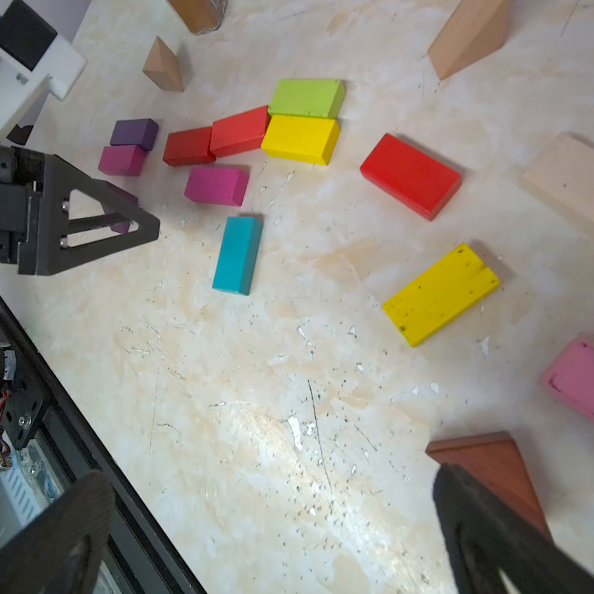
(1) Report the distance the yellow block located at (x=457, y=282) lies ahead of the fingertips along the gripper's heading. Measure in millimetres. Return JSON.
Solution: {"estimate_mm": 124}
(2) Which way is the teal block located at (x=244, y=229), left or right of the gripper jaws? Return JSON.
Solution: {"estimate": "left"}
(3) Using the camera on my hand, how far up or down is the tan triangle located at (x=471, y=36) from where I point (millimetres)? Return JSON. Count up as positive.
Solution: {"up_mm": 128}
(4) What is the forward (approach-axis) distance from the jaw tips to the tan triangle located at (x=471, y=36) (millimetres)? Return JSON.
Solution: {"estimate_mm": 208}
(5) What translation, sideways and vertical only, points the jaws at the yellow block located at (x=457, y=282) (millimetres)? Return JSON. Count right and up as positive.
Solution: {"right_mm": 111, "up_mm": 2}
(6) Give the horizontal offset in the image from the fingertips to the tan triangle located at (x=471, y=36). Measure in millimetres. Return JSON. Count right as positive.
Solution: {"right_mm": 129}
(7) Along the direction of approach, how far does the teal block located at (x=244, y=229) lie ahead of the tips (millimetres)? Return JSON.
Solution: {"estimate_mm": 219}
